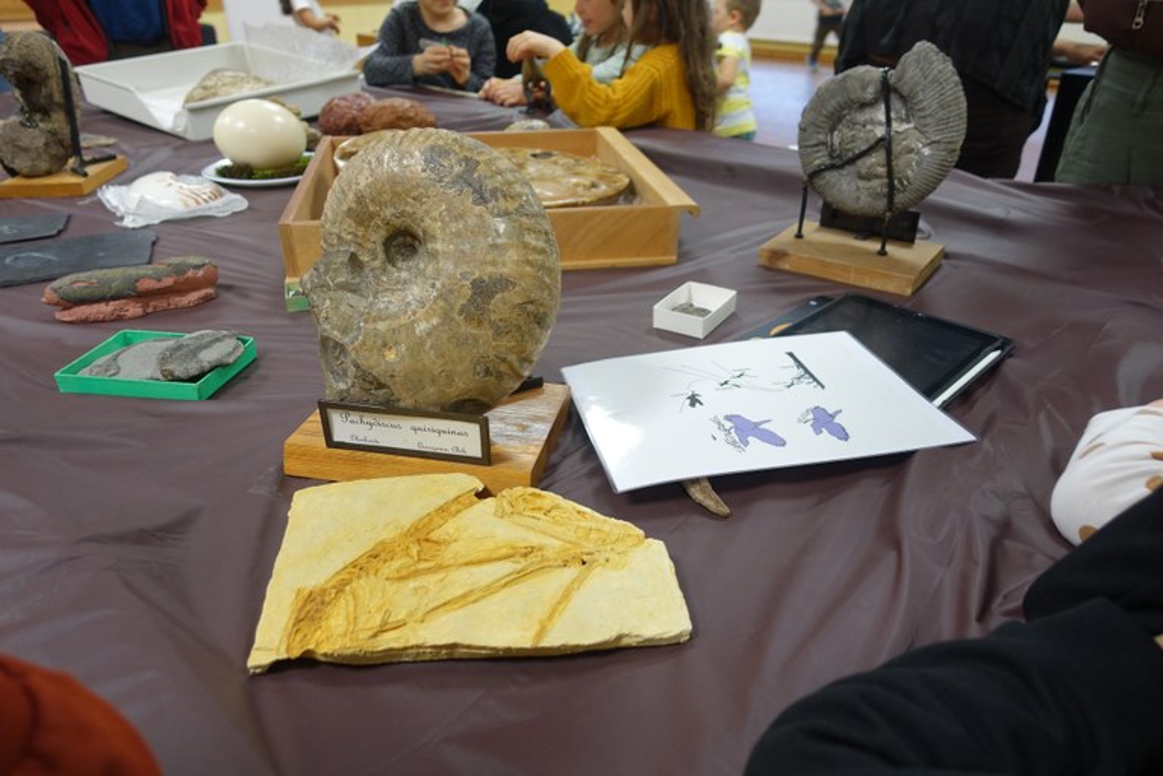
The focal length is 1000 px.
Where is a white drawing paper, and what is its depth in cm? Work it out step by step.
Position in the image: (750, 408)
Edge pixels: (580, 414), (968, 432)
Size in pixels = sqrt((968 - 580)^2 + (432 - 414)^2) = 388 px
Physical size ≈ 27.9 cm
Depth = focal length * physical size / size in pixels = 1000 * 27.9 / 388 = 71.9 cm
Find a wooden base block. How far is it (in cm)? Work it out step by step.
Position in the image: (508, 447)
Edge pixels: (283, 466), (559, 432)
Size in pixels = sqrt((559 - 283)^2 + (466 - 432)^2) = 278 px
Physical size ≈ 18.9 cm
Depth = focal length * physical size / size in pixels = 1000 * 18.9 / 278 = 68.0 cm
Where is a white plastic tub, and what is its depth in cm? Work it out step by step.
Position in the image: (188, 67)
Edge pixels: (82, 88), (361, 76)
Size in pixels = sqrt((361 - 82)^2 + (88 - 76)^2) = 279 px
Physical size ≈ 45.2 cm
Depth = focal length * physical size / size in pixels = 1000 * 45.2 / 279 = 162.0 cm
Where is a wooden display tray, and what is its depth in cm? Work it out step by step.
Position in the image: (570, 225)
Edge pixels: (285, 209), (697, 203)
Size in pixels = sqrt((697 - 285)^2 + (209 - 203)^2) = 412 px
Physical size ≈ 41.6 cm
Depth = focal length * physical size / size in pixels = 1000 * 41.6 / 412 = 101.0 cm
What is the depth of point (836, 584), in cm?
59.5
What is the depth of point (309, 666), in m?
0.55
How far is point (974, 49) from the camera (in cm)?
121.2
